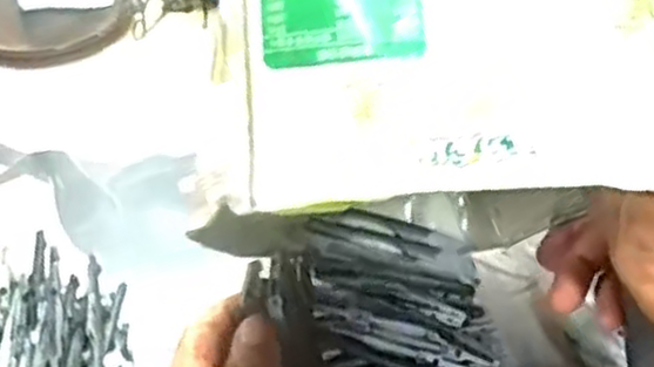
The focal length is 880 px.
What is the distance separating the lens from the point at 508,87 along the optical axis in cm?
23.9

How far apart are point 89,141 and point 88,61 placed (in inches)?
2.74

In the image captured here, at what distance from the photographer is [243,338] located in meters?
0.352

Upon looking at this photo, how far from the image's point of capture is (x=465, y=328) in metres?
0.402

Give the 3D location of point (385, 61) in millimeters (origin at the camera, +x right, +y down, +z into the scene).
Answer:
(16, -33, 237)

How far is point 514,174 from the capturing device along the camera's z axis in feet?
0.755

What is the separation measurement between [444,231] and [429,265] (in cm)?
1.7

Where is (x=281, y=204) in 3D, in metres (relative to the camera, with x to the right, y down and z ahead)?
(-0.012, 0.006, 0.236)

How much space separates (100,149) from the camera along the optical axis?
52.9cm

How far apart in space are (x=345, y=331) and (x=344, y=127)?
174mm

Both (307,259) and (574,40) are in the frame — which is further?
(307,259)

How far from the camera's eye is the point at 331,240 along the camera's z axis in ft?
1.312

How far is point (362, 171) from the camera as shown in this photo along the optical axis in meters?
0.234

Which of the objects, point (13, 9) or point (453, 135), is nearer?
point (453, 135)

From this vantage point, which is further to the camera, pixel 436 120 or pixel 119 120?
pixel 119 120

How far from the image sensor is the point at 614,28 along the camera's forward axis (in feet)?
0.824

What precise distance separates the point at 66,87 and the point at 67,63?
0.020m

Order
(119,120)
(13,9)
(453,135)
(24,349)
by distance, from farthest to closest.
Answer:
(13,9) > (119,120) > (24,349) > (453,135)

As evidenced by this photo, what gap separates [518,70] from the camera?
9.49 inches

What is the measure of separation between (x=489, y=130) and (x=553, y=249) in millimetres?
123

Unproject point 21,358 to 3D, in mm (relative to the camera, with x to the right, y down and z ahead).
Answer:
(-123, 70, 370)

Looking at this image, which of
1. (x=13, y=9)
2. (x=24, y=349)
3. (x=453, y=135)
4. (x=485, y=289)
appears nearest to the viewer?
(x=453, y=135)
